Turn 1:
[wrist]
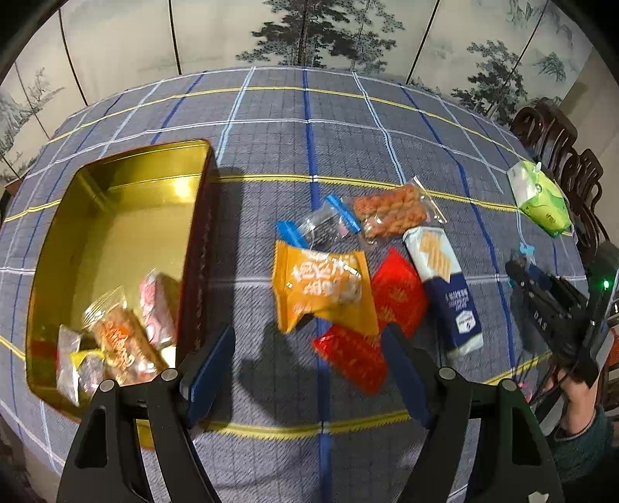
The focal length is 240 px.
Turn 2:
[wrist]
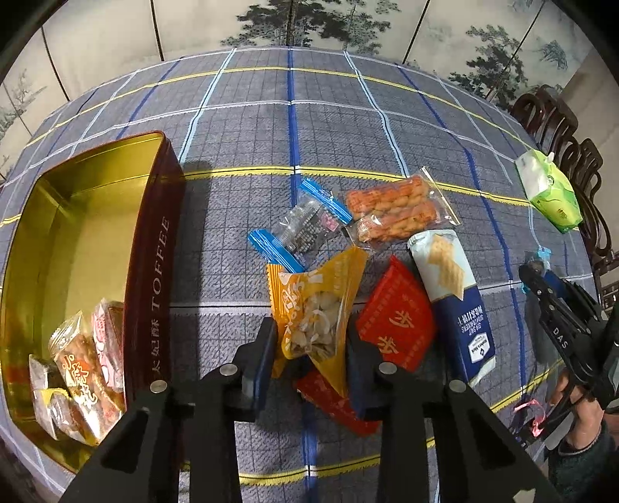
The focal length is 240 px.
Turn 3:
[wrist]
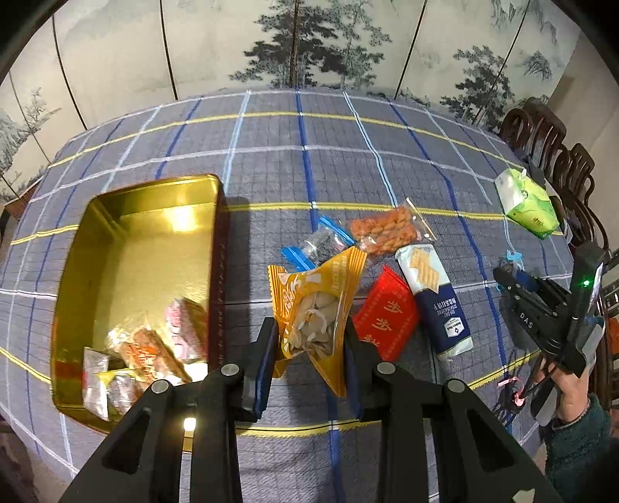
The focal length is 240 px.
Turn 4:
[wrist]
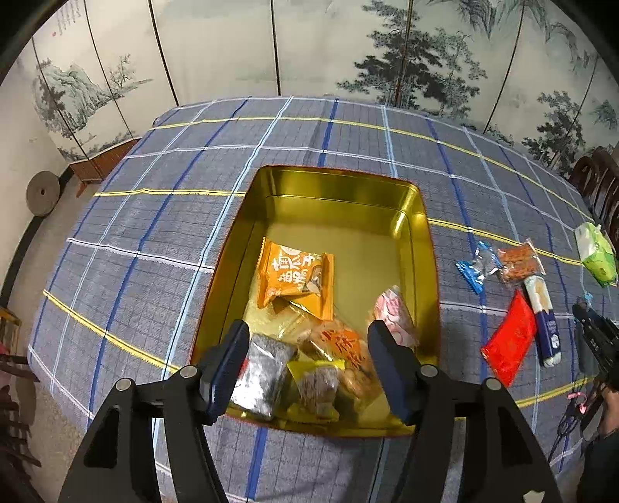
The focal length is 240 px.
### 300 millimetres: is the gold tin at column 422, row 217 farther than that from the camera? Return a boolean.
false

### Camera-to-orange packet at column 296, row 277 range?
197 millimetres

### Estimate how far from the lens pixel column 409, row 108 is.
769 millimetres

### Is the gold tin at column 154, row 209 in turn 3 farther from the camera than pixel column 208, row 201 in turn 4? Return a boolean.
false

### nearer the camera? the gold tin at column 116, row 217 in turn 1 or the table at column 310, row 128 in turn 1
the gold tin

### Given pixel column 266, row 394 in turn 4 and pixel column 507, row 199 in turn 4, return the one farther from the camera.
pixel column 507, row 199 in turn 4

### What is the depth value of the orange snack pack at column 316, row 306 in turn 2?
106 millimetres

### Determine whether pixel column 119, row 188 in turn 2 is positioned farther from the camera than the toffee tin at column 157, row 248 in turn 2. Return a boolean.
true

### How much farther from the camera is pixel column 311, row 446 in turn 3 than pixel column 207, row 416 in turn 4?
87 millimetres

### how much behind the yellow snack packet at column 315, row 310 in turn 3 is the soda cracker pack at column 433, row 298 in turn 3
89 millimetres

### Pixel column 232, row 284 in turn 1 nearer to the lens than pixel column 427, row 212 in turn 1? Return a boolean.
true

